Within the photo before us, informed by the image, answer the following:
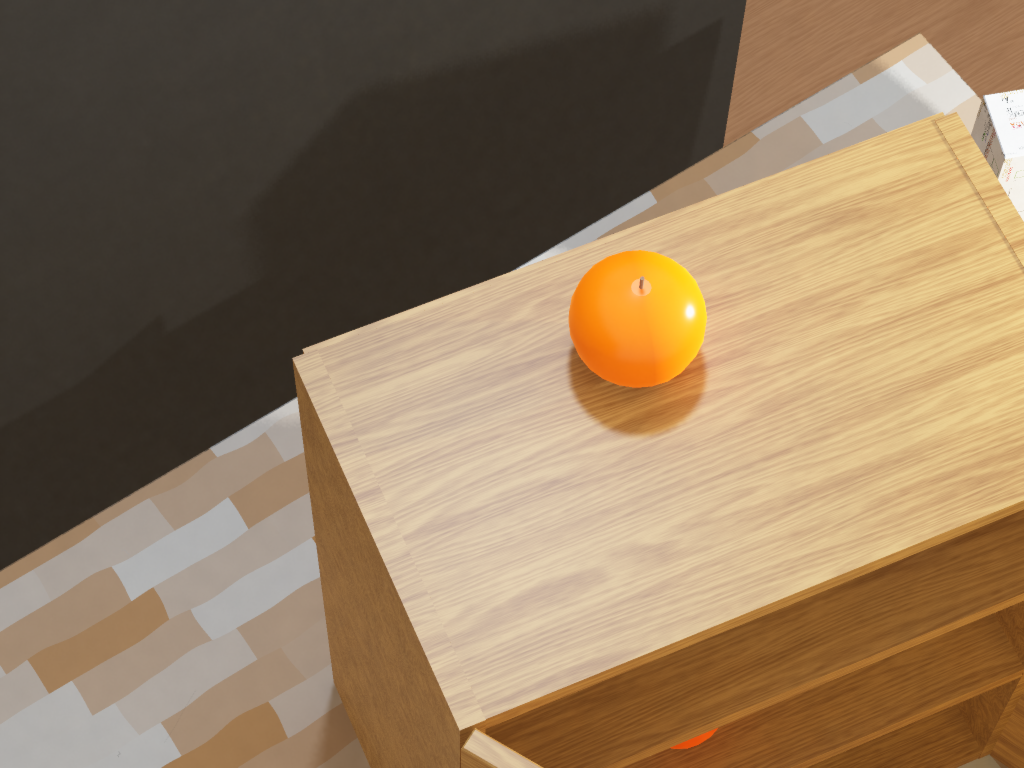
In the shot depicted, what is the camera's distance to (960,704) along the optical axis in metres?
1.930

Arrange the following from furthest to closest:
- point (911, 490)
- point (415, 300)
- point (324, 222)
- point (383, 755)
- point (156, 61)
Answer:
point (415, 300) → point (324, 222) → point (156, 61) → point (383, 755) → point (911, 490)

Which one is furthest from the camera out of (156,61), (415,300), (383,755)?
(415,300)

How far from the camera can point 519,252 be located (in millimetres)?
2667

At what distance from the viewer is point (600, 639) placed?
4.655 ft

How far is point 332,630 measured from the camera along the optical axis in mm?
1829

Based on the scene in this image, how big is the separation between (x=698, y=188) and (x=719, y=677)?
0.672m

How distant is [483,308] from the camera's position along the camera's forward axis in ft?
4.968

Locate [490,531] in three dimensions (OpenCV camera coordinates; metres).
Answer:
(-0.012, 0.083, 1.448)

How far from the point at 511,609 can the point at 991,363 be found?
320 millimetres

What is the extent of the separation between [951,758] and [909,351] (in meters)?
0.518

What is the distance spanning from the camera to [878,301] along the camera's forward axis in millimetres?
1520

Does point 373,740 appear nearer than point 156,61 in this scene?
Yes

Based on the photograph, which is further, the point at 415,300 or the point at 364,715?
the point at 415,300

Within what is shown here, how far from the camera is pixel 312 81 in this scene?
217.1 cm

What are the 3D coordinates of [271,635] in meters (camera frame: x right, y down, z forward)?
(-0.184, 0.192, 1.973)

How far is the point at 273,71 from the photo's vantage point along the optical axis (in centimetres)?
212.3

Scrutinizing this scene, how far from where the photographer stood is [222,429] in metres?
2.575

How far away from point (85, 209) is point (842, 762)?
75.7cm

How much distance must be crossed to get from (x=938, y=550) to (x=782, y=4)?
1.644m

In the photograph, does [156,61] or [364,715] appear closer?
[364,715]

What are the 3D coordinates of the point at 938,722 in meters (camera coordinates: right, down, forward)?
(0.319, 0.253, 1.932)

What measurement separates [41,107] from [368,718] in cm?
53.8
